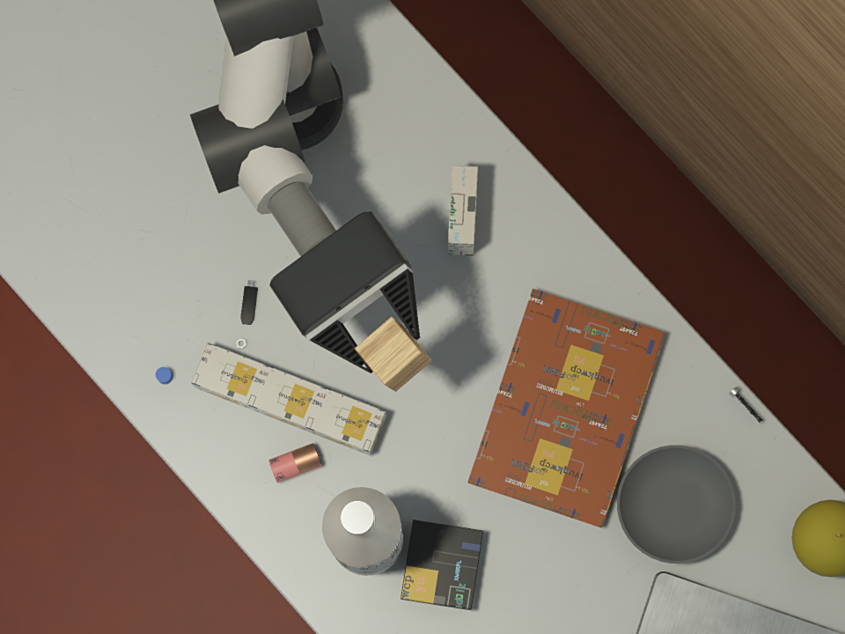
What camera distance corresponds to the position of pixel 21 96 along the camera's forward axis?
253.5 cm

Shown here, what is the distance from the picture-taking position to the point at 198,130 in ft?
7.50

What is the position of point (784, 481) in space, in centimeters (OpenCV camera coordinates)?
(37.9, 17.2, 246.4)

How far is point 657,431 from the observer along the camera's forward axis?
8.114ft

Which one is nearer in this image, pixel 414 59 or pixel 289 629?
pixel 414 59

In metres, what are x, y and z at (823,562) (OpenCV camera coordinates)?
(0.406, 0.248, 2.388)

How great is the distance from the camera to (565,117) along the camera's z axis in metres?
3.20

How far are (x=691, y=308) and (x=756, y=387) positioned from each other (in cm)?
13.7

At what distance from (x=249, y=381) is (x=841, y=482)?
1008mm

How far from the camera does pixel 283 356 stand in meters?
2.49

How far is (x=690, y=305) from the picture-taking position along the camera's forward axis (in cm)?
315.8

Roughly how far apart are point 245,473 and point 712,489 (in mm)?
488

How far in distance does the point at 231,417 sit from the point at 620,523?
0.42 meters

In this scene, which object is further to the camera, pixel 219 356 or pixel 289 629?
pixel 289 629

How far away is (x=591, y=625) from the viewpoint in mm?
2441

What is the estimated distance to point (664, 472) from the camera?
246.1 centimetres
